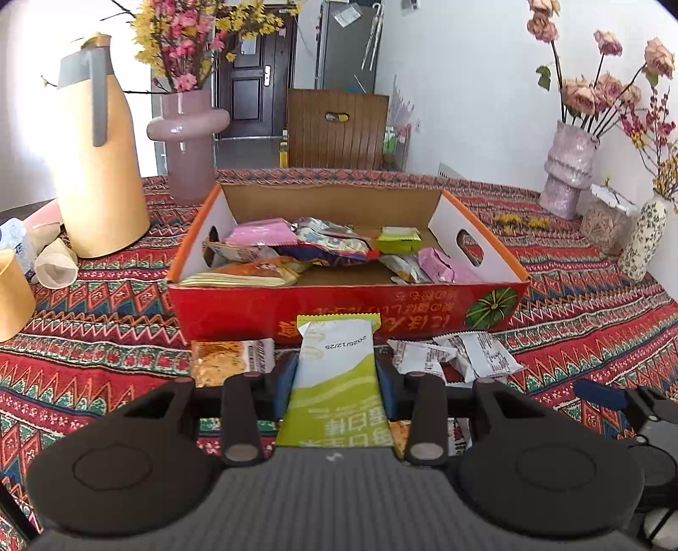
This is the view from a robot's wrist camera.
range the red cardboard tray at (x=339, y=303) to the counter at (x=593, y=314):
38.0 centimeters
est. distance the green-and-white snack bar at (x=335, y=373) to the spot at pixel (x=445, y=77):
180.0 centimeters
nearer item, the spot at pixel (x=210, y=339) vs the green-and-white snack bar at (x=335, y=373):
The green-and-white snack bar at (x=335, y=373)
